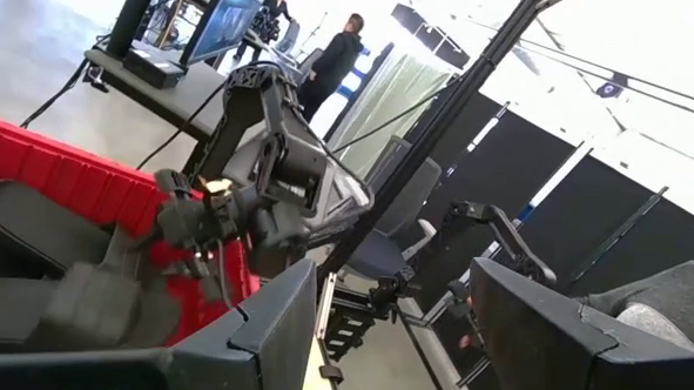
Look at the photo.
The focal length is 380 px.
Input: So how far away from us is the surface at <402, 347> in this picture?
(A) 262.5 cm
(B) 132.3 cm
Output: A
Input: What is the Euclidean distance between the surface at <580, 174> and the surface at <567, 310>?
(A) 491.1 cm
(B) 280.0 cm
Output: B
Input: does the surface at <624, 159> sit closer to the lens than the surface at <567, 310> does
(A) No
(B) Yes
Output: A
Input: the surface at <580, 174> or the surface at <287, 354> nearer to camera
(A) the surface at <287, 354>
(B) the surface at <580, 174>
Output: A
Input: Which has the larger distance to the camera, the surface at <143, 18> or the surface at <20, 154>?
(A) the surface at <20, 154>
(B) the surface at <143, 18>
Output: B
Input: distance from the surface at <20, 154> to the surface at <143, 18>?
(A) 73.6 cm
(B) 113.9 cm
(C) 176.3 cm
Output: A
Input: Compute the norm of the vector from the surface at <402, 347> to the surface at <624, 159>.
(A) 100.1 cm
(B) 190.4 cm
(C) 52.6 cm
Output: B
